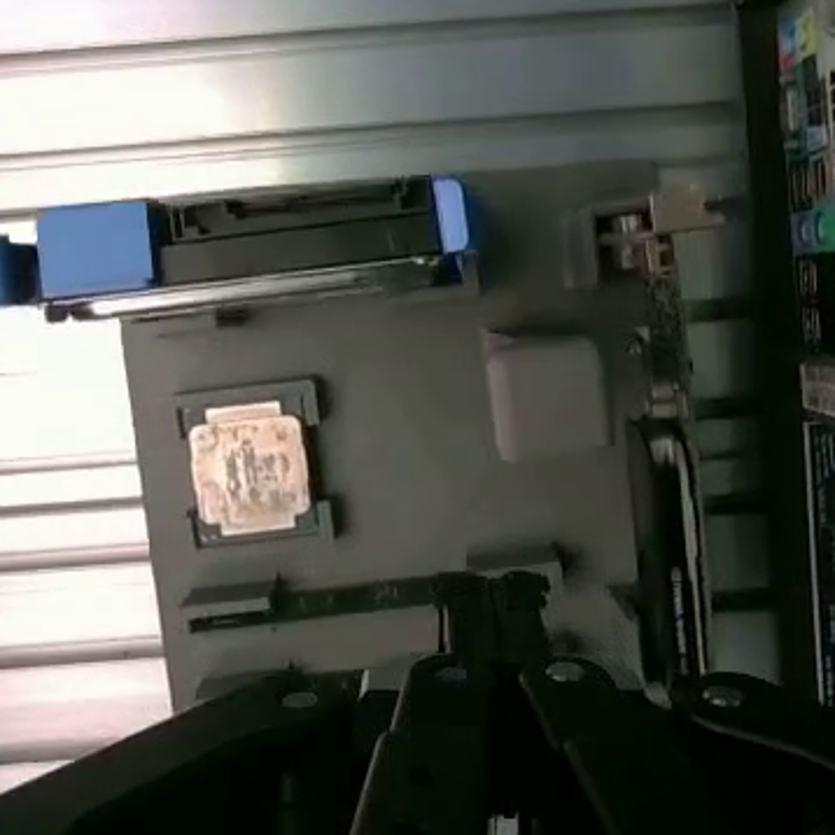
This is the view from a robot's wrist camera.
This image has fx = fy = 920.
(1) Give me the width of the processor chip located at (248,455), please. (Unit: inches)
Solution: 1.7 in
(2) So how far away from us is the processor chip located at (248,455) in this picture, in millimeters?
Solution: 348 mm
